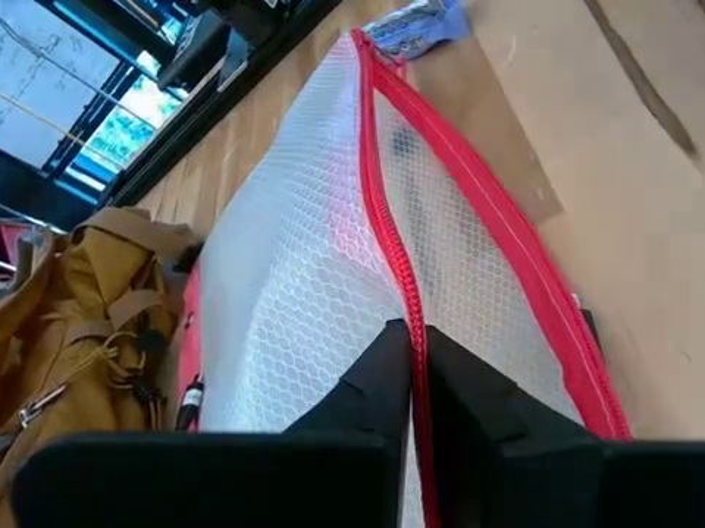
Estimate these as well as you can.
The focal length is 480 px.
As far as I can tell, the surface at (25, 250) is 40cm from the camera.
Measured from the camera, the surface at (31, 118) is 317cm away.
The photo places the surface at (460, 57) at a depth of 29cm.
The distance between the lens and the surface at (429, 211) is 22cm.
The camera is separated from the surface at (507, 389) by 7cm.
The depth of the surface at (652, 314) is 15cm.
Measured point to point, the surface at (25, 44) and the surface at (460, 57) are 351cm apart.
